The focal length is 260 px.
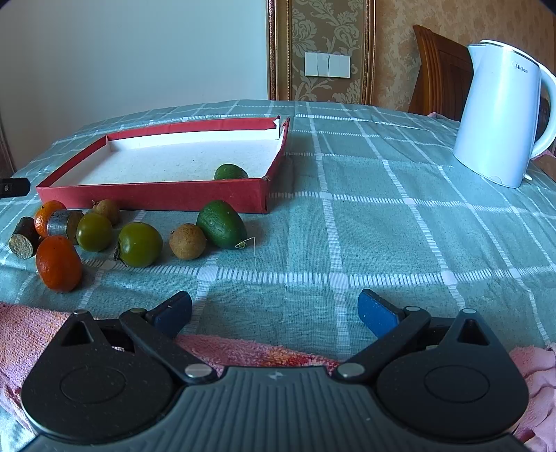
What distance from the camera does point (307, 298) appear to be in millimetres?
159

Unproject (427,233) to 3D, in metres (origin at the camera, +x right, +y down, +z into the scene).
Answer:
(0.138, 0.002, 0.207)

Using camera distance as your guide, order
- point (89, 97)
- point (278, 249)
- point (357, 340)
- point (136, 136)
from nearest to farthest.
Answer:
point (357, 340) → point (278, 249) → point (136, 136) → point (89, 97)

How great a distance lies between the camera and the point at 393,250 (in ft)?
0.627

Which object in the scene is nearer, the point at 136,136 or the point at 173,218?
the point at 173,218

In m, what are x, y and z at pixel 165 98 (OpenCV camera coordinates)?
(-0.402, -0.487, 0.803)

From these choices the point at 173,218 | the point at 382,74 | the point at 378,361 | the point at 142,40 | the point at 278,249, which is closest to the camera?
the point at 378,361

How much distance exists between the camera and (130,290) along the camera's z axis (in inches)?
6.36

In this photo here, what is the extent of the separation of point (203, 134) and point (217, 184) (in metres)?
0.202

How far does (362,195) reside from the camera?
0.256m

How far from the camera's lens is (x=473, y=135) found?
30.9cm

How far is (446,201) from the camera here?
0.819 ft

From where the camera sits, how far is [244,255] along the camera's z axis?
0.190 meters

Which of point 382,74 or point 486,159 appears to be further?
point 382,74

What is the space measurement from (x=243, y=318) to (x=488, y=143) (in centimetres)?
42.5

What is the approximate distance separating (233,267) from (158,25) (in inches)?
37.38

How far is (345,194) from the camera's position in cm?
25.6

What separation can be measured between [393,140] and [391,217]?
0.815 ft

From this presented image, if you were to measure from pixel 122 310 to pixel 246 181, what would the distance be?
137 mm

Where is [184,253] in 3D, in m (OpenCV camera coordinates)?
(-0.064, 0.015, 0.174)

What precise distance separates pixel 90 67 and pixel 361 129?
983mm

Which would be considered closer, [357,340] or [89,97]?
[357,340]

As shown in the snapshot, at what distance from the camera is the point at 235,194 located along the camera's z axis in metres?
0.216
